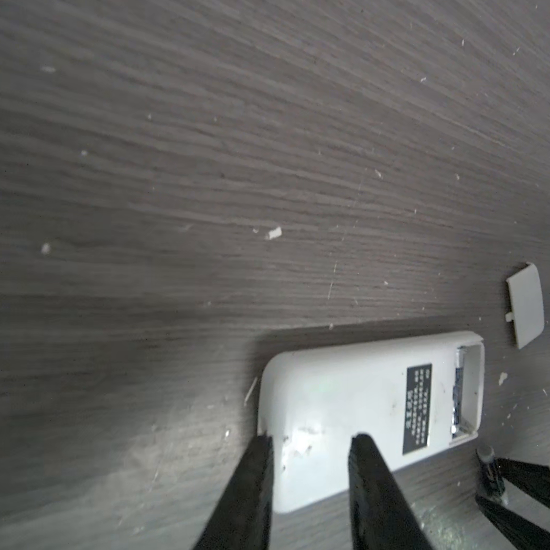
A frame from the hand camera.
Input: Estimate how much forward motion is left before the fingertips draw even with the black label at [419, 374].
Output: 5.9 centimetres
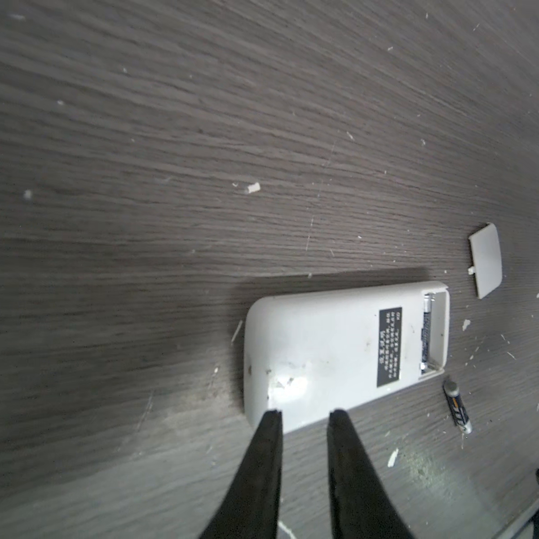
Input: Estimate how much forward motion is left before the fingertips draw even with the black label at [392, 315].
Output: 6.3 centimetres
